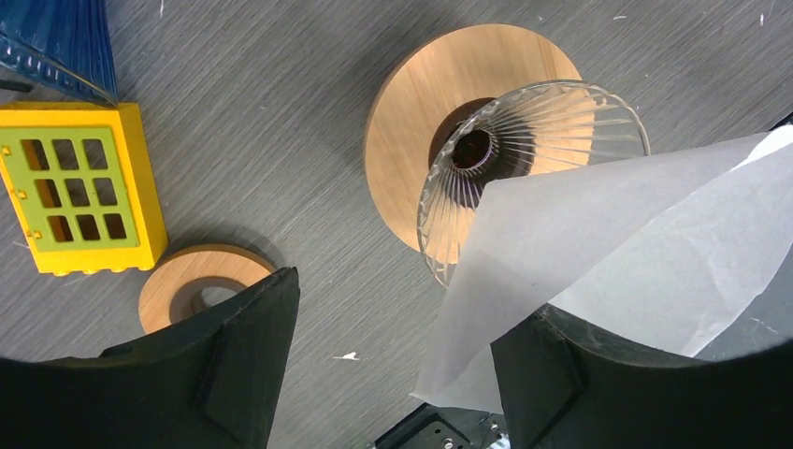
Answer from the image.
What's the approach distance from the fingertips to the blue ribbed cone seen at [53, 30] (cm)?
9.6
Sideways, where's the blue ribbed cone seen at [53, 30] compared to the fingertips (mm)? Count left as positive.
147
